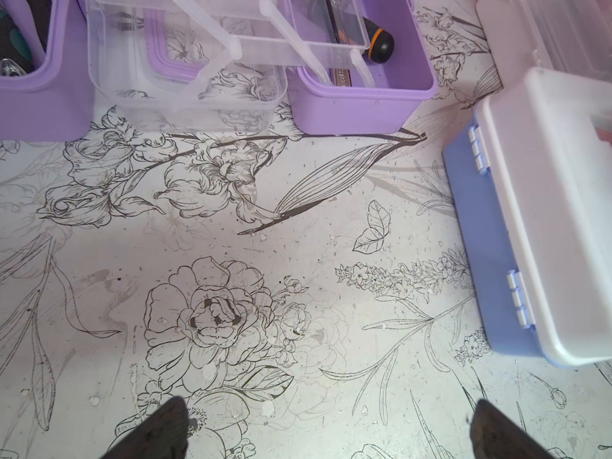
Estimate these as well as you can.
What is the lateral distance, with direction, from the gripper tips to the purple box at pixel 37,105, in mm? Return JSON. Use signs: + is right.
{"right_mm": -221}

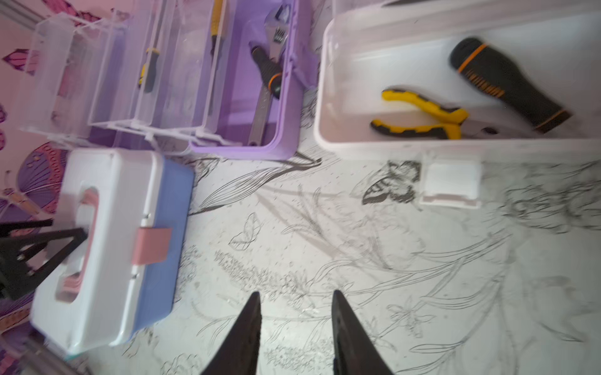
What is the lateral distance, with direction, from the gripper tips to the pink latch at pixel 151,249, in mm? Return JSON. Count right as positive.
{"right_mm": -228}

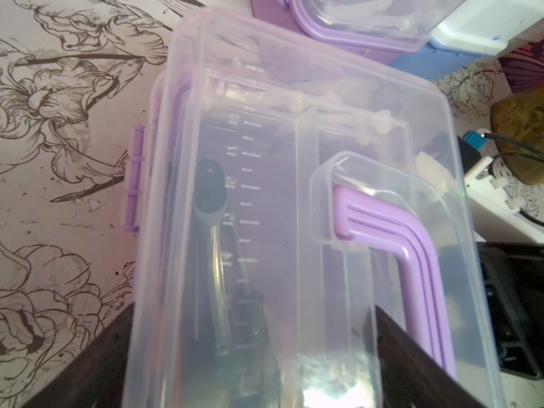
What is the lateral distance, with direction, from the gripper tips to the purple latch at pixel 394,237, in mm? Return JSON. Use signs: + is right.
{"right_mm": 55}

